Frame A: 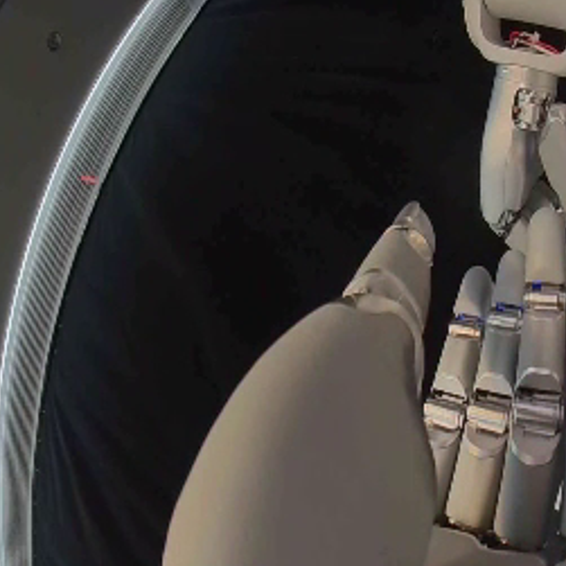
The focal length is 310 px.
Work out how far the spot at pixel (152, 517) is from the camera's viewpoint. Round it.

Around 86 cm

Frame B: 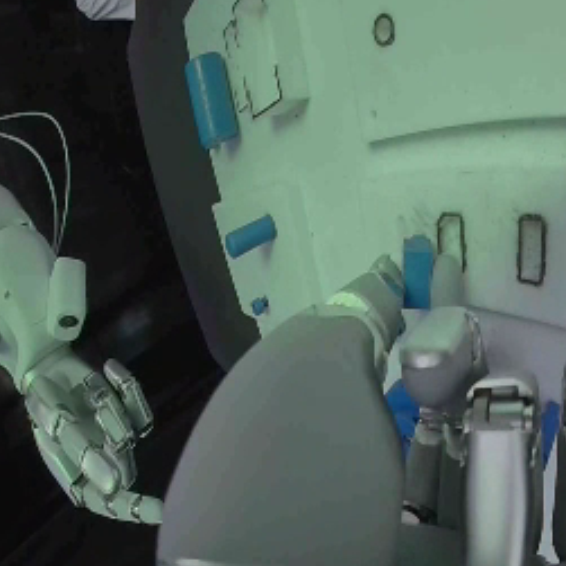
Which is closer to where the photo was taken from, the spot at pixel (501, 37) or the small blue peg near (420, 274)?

The spot at pixel (501, 37)

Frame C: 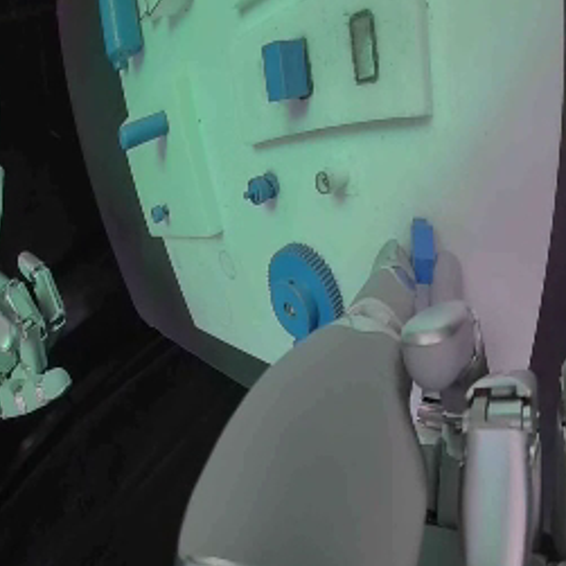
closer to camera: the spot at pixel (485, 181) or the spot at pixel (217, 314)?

The spot at pixel (485, 181)

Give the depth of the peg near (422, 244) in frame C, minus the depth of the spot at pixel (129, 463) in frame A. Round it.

-82 cm

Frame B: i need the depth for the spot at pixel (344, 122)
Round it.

Around 17 cm

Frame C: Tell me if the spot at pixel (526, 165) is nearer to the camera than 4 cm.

No

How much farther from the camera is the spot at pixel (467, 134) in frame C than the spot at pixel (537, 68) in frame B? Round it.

3 cm

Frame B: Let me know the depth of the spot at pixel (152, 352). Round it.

Around 115 cm

